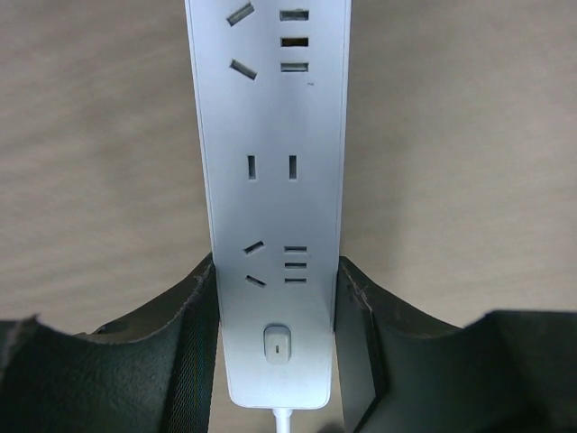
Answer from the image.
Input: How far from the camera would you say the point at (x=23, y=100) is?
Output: ~6.0 inches
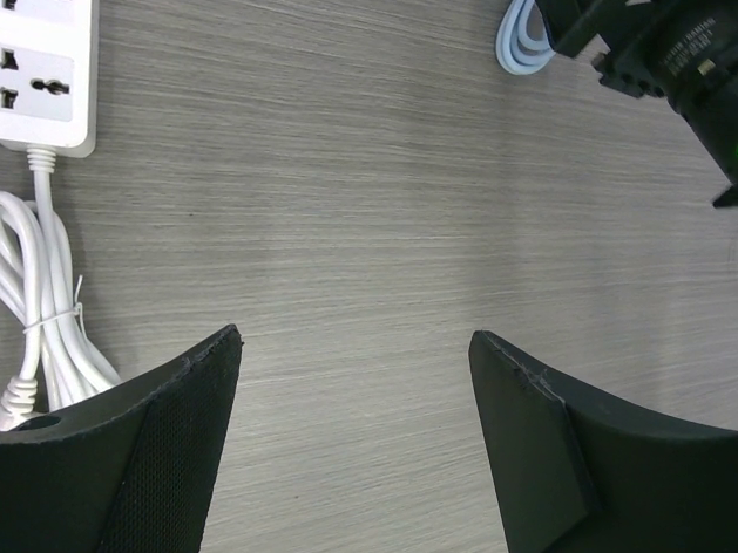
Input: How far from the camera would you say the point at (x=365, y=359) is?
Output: ~14.7 inches
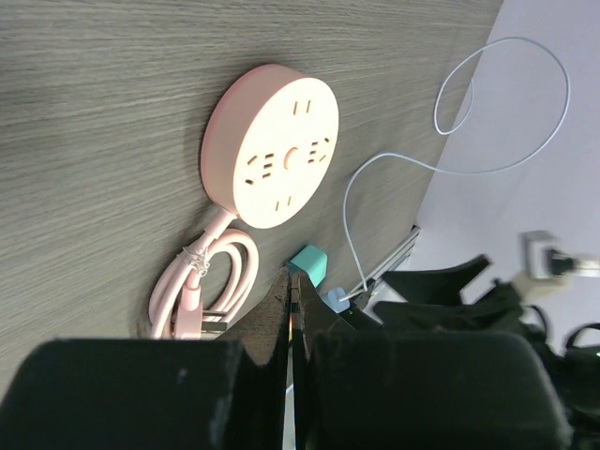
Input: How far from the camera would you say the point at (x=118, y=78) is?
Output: ~6.1 inches
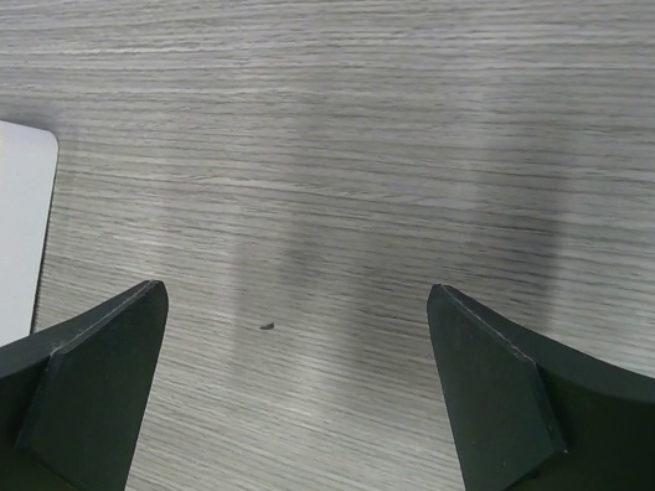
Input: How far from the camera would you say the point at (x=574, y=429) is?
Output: ~2.9 inches
